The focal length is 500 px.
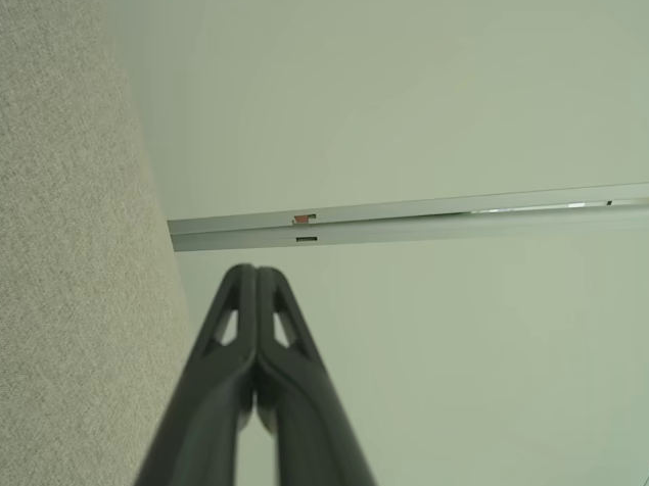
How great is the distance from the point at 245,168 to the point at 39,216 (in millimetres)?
545

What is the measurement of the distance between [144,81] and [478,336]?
2.346 feet

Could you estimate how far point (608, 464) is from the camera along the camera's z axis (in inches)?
46.23

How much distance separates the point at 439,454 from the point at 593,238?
572 mm

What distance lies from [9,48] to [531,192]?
2.461 feet

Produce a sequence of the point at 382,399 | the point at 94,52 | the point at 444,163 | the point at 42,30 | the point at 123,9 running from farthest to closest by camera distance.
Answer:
the point at 382,399, the point at 444,163, the point at 123,9, the point at 94,52, the point at 42,30

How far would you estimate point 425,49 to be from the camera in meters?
0.675

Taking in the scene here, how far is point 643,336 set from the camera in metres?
0.976

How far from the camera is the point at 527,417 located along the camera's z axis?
1.078 m

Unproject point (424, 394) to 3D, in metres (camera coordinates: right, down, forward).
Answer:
(0.196, 0.304, 1.035)

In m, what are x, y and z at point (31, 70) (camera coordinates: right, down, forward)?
(-0.138, -0.082, 0.220)

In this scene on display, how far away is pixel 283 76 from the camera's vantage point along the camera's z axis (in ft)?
2.216

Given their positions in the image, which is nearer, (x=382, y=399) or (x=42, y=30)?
(x=42, y=30)

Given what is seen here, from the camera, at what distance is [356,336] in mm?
953

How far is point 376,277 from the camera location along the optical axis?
0.885 metres

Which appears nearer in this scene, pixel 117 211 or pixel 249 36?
pixel 117 211

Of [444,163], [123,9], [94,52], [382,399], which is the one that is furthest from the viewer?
[382,399]

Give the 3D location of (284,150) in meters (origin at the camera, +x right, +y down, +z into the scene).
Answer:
(-0.058, -0.134, 0.739)

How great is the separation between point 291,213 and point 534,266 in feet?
1.334

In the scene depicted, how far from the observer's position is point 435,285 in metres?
0.898

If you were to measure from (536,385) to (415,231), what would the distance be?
43.6 cm

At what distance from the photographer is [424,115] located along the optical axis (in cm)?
72.4

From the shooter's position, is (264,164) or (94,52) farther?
(264,164)
